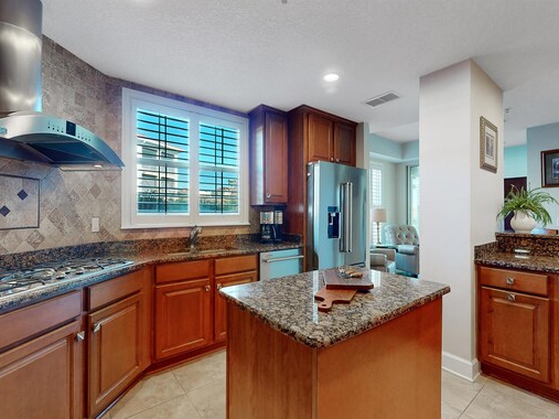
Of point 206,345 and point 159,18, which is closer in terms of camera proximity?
point 159,18

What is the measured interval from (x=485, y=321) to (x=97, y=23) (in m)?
3.46

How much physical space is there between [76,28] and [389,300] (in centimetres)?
250

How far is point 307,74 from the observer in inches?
98.4

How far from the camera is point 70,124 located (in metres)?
1.52

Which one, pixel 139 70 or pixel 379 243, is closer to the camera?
pixel 139 70

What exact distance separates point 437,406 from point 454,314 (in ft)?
3.69

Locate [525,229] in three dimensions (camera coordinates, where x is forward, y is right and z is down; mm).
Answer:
(2425, 2198, 183)

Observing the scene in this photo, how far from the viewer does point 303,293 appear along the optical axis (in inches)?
50.0

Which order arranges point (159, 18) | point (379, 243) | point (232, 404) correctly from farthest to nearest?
point (379, 243) → point (159, 18) → point (232, 404)

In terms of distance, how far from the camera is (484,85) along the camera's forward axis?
7.72ft

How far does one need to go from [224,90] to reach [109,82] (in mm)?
995

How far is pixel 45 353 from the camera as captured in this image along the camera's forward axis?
1449 millimetres

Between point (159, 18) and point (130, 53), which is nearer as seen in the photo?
point (159, 18)

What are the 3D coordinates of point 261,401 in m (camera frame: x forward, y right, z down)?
(1.08, -0.06, 0.73)

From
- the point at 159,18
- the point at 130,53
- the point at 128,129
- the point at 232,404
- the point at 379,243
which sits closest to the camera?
the point at 232,404

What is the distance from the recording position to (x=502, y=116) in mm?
2663

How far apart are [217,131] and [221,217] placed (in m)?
0.99

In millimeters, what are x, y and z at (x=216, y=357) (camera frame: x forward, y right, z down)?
(2537, -545, 1308)

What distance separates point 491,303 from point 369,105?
7.48ft

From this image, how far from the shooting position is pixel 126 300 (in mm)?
2001

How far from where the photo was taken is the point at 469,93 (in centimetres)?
215

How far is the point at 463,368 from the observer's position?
7.06ft
